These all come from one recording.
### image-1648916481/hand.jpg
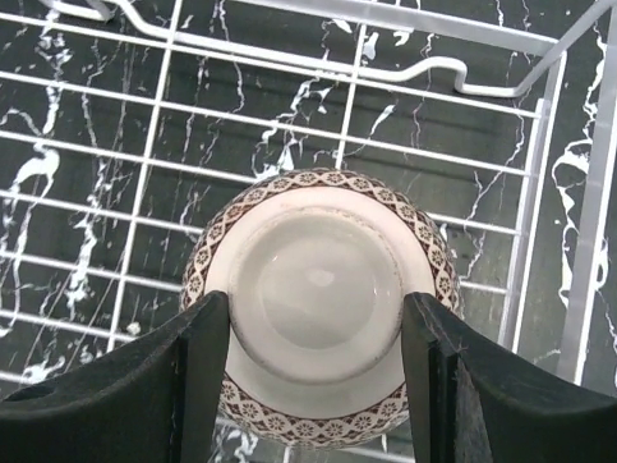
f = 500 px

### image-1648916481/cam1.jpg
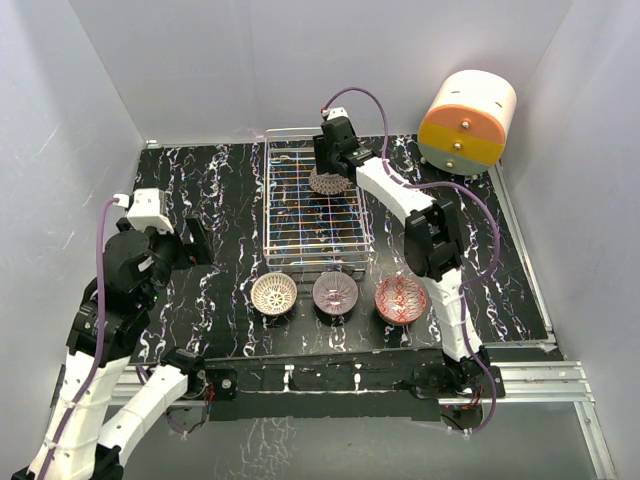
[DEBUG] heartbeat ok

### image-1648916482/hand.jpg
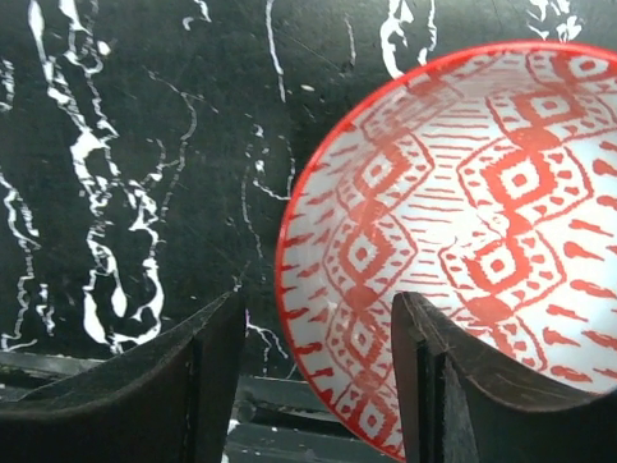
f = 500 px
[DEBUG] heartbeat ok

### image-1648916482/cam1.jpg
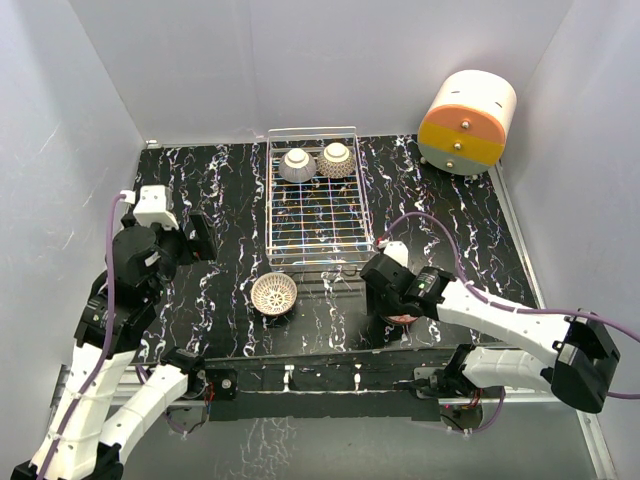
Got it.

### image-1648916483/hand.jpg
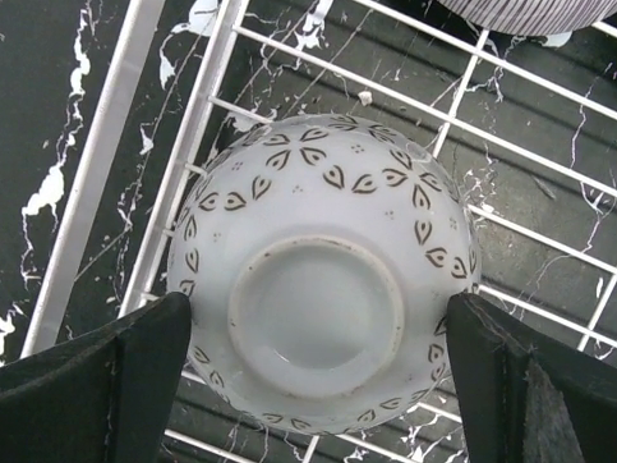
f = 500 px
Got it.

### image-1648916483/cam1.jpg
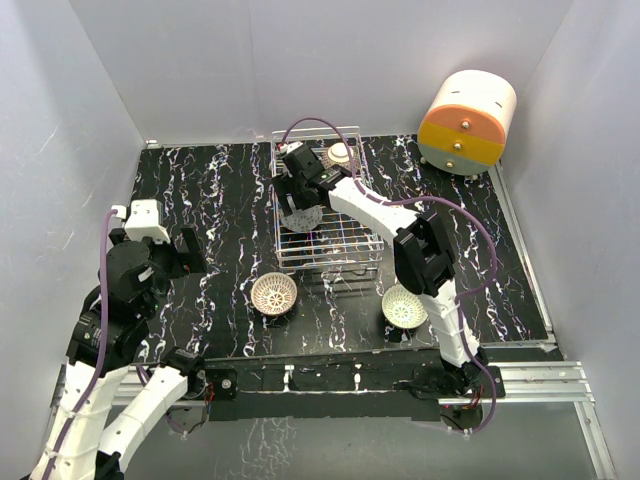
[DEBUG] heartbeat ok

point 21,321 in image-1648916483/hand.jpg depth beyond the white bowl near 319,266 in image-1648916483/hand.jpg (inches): 5
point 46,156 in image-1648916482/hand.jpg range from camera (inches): 9
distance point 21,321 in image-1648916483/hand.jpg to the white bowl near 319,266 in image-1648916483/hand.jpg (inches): 8
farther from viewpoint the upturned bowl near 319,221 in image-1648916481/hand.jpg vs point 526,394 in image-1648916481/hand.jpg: upturned bowl near 319,221 in image-1648916481/hand.jpg
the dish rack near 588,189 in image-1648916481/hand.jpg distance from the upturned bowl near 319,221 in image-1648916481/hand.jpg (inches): 3
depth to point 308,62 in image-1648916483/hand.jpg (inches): 9
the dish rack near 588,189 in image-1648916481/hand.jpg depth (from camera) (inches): 6
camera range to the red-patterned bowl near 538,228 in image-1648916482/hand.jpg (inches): 6
